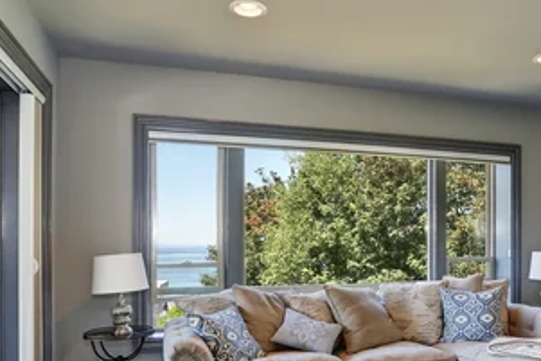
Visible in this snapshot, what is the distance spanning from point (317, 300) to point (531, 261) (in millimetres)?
2240

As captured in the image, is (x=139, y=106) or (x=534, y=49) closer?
(x=534, y=49)

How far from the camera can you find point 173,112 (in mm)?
3904

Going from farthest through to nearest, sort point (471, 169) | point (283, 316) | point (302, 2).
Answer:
1. point (471, 169)
2. point (283, 316)
3. point (302, 2)

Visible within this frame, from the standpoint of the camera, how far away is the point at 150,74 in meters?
3.90

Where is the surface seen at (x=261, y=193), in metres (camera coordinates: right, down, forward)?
(-0.06, 0.11, 4.30)

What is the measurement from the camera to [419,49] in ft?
11.0

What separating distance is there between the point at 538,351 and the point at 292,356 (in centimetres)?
140

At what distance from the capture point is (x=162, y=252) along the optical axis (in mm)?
3948

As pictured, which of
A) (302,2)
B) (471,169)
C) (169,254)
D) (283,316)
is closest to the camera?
(302,2)

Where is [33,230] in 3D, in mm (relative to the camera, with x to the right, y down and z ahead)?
(-1281, 292, 3055)

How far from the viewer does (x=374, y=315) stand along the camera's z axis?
3319mm

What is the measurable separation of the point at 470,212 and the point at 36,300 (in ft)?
11.6

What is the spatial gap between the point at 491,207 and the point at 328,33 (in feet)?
8.33

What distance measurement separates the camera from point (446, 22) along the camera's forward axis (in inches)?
114

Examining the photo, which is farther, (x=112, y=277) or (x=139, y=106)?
(x=139, y=106)

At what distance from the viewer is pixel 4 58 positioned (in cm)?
268

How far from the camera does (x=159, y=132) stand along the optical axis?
3.90 m

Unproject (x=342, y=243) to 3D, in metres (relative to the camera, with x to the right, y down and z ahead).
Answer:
(0.65, 0.56, 4.54)

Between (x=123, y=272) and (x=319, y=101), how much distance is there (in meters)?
1.96

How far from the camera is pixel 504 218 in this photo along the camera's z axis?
14.9ft

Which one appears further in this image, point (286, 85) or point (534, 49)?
point (286, 85)

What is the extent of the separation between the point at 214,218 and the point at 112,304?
3.11 ft
